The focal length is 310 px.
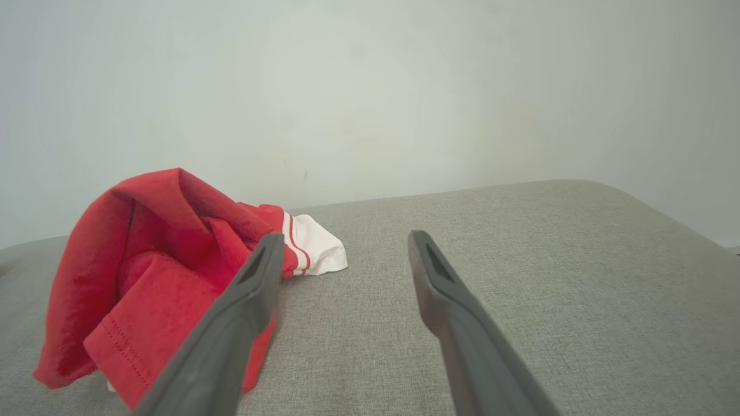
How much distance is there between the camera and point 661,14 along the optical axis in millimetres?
510

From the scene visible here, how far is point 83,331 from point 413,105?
1.748ft

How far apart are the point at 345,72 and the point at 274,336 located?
0.457 m

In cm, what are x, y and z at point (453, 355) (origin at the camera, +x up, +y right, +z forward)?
(-3.4, 2.0, 7.1)

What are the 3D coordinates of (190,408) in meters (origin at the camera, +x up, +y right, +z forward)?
(-0.036, -0.033, 0.052)

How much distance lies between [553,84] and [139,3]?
2.305ft

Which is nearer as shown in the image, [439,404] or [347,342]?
[439,404]

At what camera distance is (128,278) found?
190mm

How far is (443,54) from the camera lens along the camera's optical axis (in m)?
0.537

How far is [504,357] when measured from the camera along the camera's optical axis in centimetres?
6.4

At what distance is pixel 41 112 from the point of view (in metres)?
0.562

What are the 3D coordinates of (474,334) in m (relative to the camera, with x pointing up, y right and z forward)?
(-0.029, 0.024, 0.070)

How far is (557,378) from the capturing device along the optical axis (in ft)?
0.609

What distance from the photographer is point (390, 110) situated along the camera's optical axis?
1.872ft

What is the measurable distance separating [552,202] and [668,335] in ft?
0.709

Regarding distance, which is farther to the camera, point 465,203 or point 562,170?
point 562,170

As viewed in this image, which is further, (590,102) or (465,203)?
(590,102)

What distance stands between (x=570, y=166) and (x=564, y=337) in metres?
0.495

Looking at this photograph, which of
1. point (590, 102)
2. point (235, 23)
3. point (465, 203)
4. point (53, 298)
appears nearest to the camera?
point (53, 298)

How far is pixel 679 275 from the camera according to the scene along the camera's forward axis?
0.843 ft

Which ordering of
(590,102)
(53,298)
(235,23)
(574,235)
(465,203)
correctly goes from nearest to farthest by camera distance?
(53,298)
(574,235)
(465,203)
(235,23)
(590,102)

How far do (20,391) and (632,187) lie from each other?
91.0 centimetres

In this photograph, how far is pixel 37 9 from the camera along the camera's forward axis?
0.500 m
